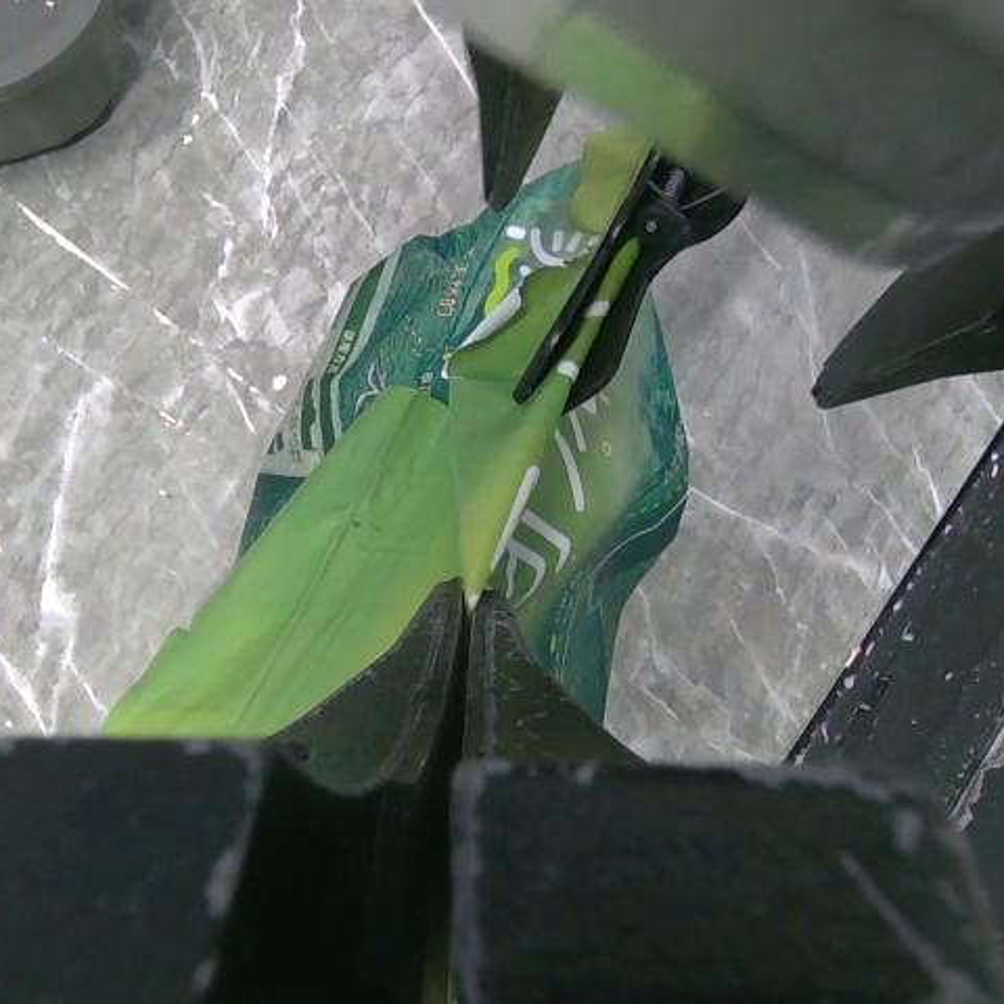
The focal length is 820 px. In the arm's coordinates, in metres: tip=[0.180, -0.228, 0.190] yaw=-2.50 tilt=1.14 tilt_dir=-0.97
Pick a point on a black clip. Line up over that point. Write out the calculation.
Black clip: pixel (670, 210)
Going straight down, the gripper lands at: (454, 665)
Gap right in the image ≈ 0.038 m
Gap up in the image ≈ 0.080 m
Image right, in the arm's axes = (cos(yaw), sin(yaw)) = (cos(-2.50), sin(-2.50)) = (-0.801, -0.598)
Image up, in the arm's axes = (-sin(yaw), cos(yaw)) = (0.598, -0.801)
Move = gap right × image right + gap up × image up = 0.038 × (-0.801, -0.598) + 0.080 × (0.598, -0.801) = (0.017, -0.087) m
Target = tip + move = (0.180, -0.228) + (0.017, -0.087) = (0.197, -0.315) m
Distance to move = √(0.017² + (-0.087)²) = 0.089 m
Already lined up (within 0.02 m)? 0.089 ≥ 0.02, so no
